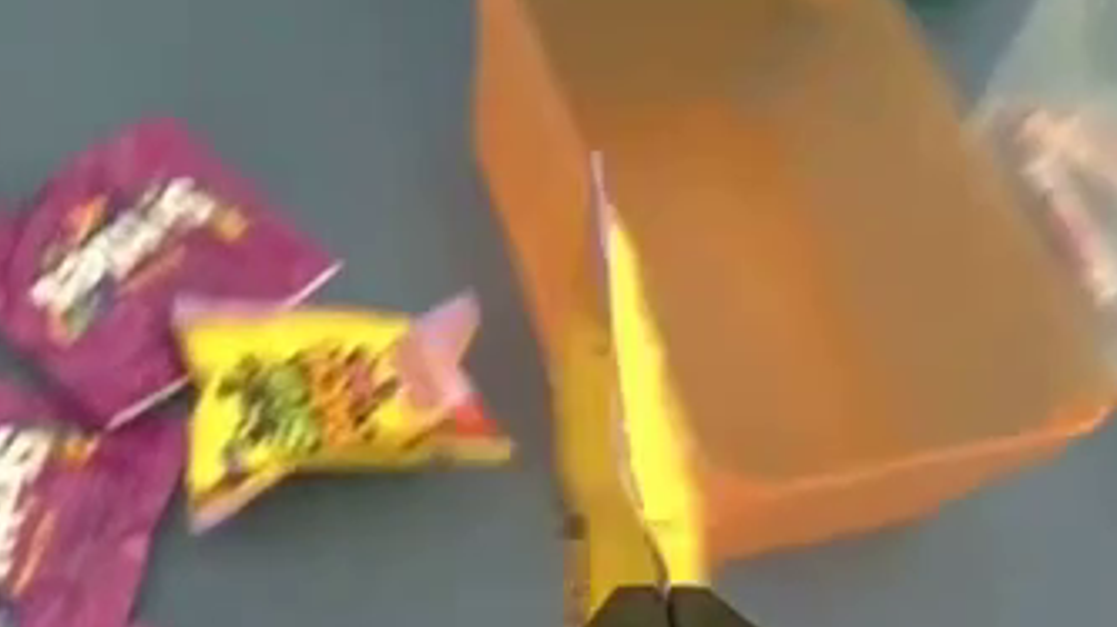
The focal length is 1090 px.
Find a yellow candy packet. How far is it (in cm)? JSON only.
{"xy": [337, 393], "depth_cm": 26.5}
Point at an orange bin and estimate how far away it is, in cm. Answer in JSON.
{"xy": [702, 35], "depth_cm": 35.7}
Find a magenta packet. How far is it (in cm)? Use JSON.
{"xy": [142, 229], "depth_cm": 29.0}
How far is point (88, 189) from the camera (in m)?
0.292
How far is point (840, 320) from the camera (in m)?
0.352
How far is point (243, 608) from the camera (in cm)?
25.7
